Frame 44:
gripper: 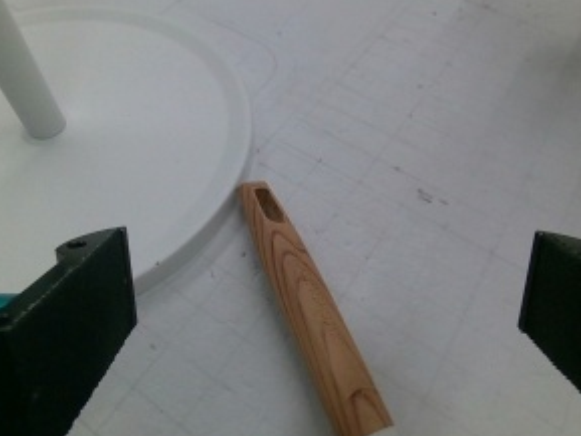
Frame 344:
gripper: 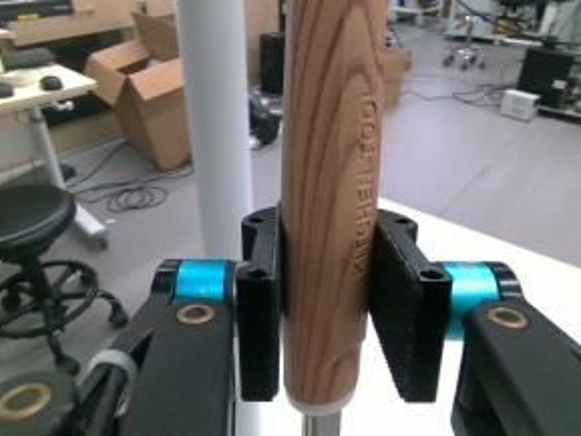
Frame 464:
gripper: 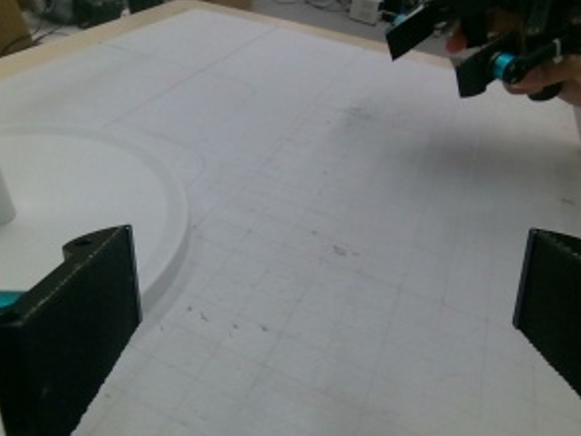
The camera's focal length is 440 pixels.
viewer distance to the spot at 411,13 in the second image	516 cm
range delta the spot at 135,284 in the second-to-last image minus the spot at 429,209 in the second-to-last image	-47 cm
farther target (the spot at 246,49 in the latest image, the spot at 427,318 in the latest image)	the spot at 246,49 in the latest image
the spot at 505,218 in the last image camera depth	31 cm
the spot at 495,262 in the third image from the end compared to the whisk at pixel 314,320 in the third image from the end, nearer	the whisk at pixel 314,320 in the third image from the end
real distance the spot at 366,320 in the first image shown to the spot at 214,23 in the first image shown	22 cm
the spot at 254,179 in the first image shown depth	22 cm
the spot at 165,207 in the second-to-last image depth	201 cm
